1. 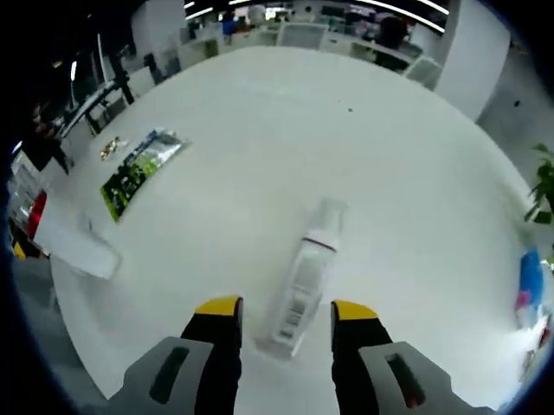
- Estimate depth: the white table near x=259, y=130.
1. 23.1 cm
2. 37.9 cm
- 1.
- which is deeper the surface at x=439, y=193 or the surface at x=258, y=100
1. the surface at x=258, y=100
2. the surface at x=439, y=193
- 1.
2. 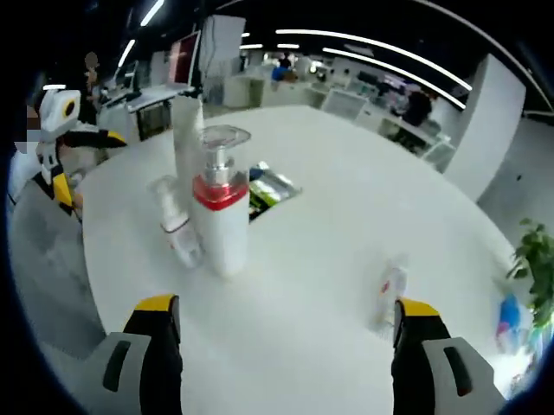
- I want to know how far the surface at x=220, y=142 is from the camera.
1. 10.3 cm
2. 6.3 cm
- 1.
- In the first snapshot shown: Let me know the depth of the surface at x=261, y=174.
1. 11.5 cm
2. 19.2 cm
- 2.
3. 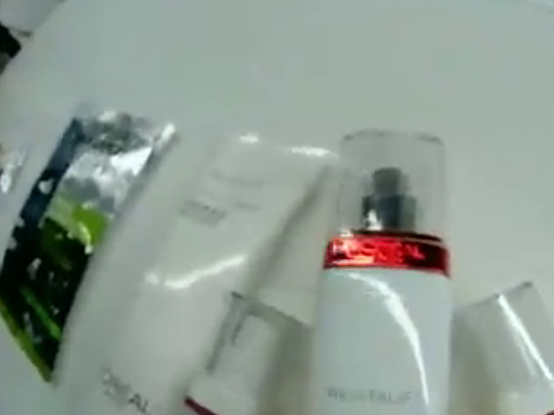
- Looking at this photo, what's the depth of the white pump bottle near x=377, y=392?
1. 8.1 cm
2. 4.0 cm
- 1.
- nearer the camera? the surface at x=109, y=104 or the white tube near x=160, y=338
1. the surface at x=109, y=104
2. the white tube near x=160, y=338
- 2.
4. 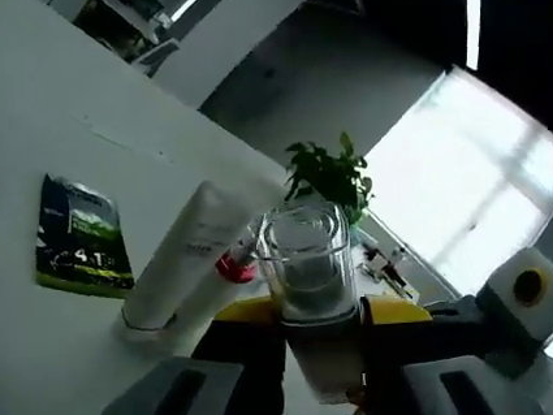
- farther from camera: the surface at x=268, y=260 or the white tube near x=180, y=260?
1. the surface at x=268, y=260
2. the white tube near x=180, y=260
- 2.
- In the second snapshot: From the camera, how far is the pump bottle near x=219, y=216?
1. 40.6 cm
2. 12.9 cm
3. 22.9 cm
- 2.
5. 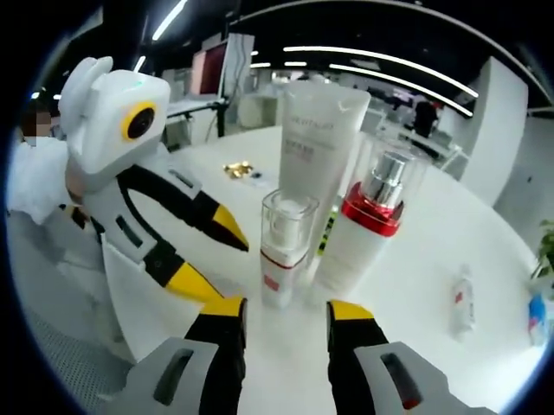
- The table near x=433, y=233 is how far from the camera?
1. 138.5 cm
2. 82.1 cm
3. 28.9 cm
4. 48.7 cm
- 3.
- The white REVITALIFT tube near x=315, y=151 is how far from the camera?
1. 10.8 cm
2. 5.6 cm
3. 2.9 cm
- 1.
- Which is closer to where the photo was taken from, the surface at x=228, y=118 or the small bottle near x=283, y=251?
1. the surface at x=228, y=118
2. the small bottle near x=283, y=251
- 2.
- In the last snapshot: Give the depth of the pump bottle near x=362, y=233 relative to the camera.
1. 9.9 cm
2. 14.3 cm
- 1.
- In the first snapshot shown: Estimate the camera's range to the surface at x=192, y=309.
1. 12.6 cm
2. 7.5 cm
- 1.
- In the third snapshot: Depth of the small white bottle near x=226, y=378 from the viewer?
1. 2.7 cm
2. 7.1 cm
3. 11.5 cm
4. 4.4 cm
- 3.
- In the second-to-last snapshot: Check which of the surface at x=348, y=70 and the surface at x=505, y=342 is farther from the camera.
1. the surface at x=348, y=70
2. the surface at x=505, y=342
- 1.
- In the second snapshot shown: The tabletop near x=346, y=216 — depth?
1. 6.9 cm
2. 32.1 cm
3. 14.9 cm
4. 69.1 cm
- 2.
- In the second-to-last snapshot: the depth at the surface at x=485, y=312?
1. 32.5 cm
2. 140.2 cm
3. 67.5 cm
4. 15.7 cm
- 4.
